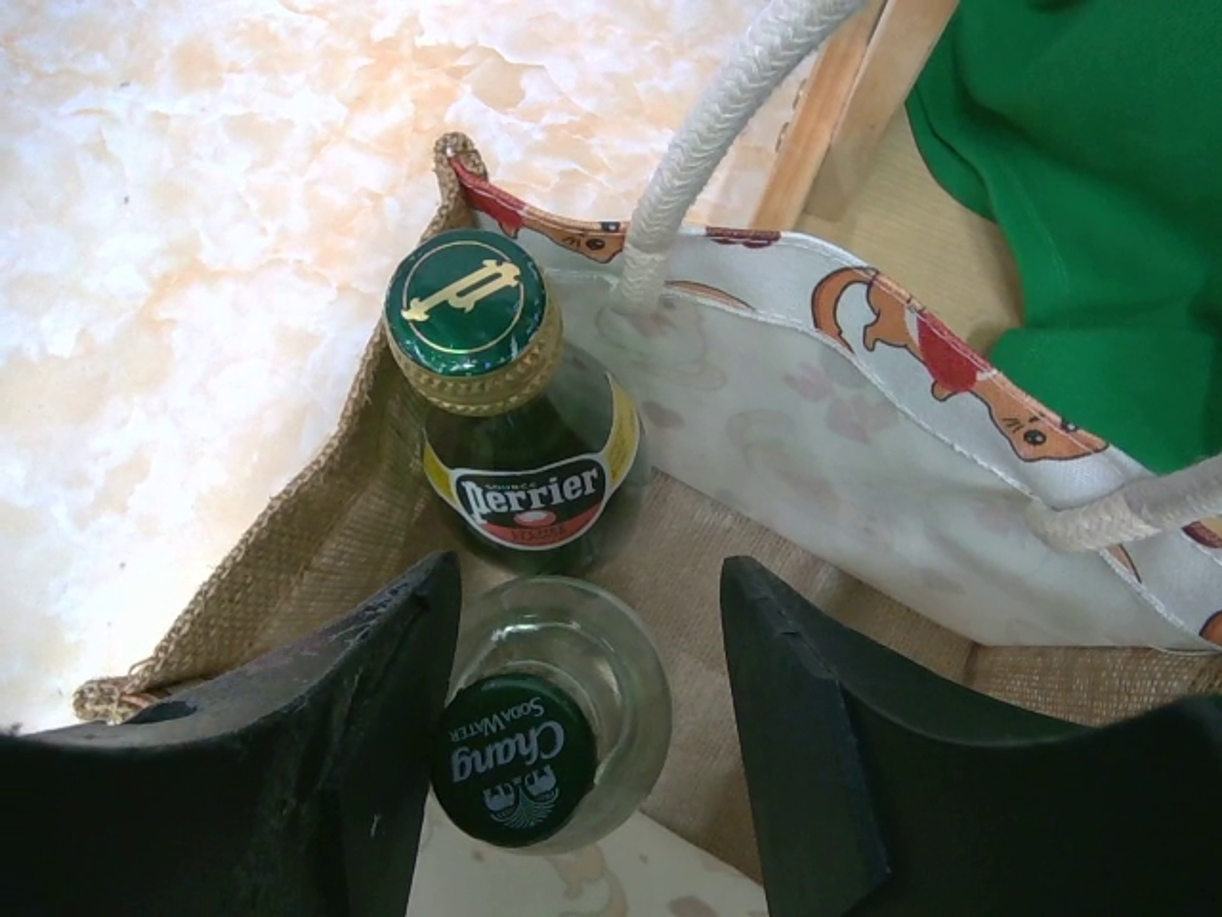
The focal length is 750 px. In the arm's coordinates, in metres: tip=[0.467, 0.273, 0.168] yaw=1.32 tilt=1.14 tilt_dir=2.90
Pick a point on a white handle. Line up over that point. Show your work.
White handle: at (1148, 507)
Where the gripper would land: (594, 582)
Offset right in the image: about 0.105 m
Offset up in the image: about 0.009 m
Image right, in the arm's axes = (cos(yaw), sin(yaw)) = (cos(1.32), sin(1.32)) = (0.248, 0.969)
Image up, in the arm's axes = (-sin(yaw), cos(yaw)) = (-0.969, 0.248)
Move = offset right * image right + offset up * image up = 0.105 * (0.248, 0.969) + 0.009 * (-0.969, 0.248) = (0.017, 0.104) m
Target = tip + move = (0.467, 0.273) + (0.017, 0.104) = (0.484, 0.377) m
Distance to move = sqrt(0.017^2 + 0.104^2) = 0.105 m
Lined up to begin with (within 0.02 m)? 0.105 >= 0.02, so no
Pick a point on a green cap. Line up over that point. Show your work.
Green cap: at (516, 755)
Where the gripper would land: (594, 582)
Offset right in the image: about -0.011 m
Offset up in the image: about -0.033 m
Image right, in the arm's axes = (cos(yaw), sin(yaw)) = (cos(1.32), sin(1.32)) = (0.248, 0.969)
Image up, in the arm's axes = (-sin(yaw), cos(yaw)) = (-0.969, 0.248)
Move = offset right * image right + offset up * image up = -0.011 * (0.248, 0.969) + (-0.033) * (-0.969, 0.248) = (0.029, -0.019) m
Target = tip + move = (0.467, 0.273) + (0.029, -0.019) = (0.496, 0.254) m
Distance to move = sqrt(0.029^2 + (-0.019)^2) = 0.035 m
Lined up to begin with (within 0.02 m)? 0.035 >= 0.02, so no
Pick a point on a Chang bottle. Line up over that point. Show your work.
Chang bottle: at (554, 730)
Where the gripper would land: (594, 582)
Offset right in the image: about -0.005 m
Offset up in the image: about -0.029 m
Image right, in the arm's axes = (cos(yaw), sin(yaw)) = (cos(1.32), sin(1.32)) = (0.248, 0.969)
Image up, in the arm's axes = (-sin(yaw), cos(yaw)) = (-0.969, 0.248)
Move = offset right * image right + offset up * image up = -0.005 * (0.248, 0.969) + (-0.029) * (-0.969, 0.248) = (0.027, -0.012) m
Target = tip + move = (0.467, 0.273) + (0.027, -0.012) = (0.494, 0.261) m
Distance to move = sqrt(0.027^2 + (-0.012)^2) = 0.030 m
Lined up to begin with (within 0.02 m)? 0.030 >= 0.02, so no
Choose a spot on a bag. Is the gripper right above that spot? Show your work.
Bag: at (825, 425)
Where the gripper would land: (594, 582)
Offset right in the image: about 0.064 m
Offset up in the image: about 0.045 m
Image right, in the arm's axes = (cos(yaw), sin(yaw)) = (cos(1.32), sin(1.32)) = (0.248, 0.969)
Image up, in the arm's axes = (-sin(yaw), cos(yaw)) = (-0.969, 0.248)
Move = offset right * image right + offset up * image up = 0.064 * (0.248, 0.969) + 0.045 * (-0.969, 0.248) = (-0.028, 0.073) m
Target = tip + move = (0.467, 0.273) + (-0.028, 0.073) = (0.439, 0.346) m
Distance to move = sqrt((-0.028)^2 + 0.073^2) = 0.078 m
Lined up (within 0.02 m)? 0.078 >= 0.02, so no
